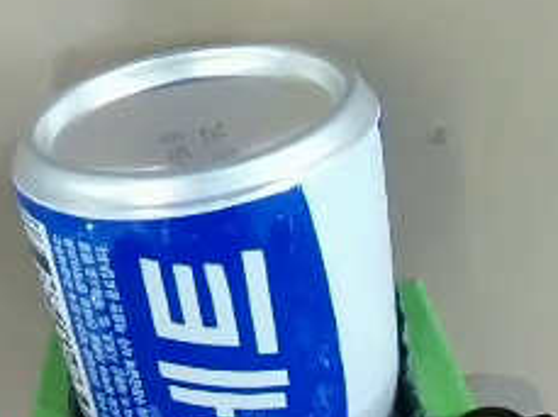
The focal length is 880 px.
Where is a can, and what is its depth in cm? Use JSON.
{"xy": [201, 184], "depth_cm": 10.0}
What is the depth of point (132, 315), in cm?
10.7
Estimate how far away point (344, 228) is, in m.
0.106
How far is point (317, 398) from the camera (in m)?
0.110
